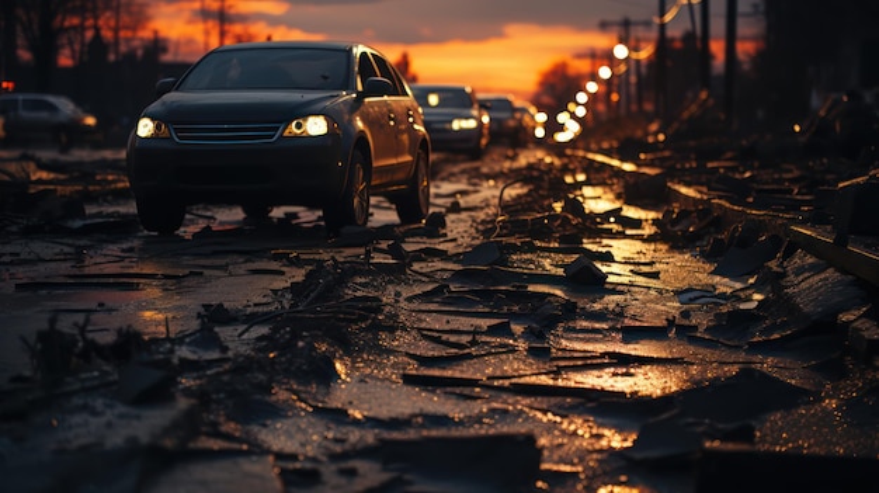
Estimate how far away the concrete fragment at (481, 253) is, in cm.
968.0
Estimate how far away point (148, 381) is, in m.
4.617
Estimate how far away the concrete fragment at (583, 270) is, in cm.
893.0
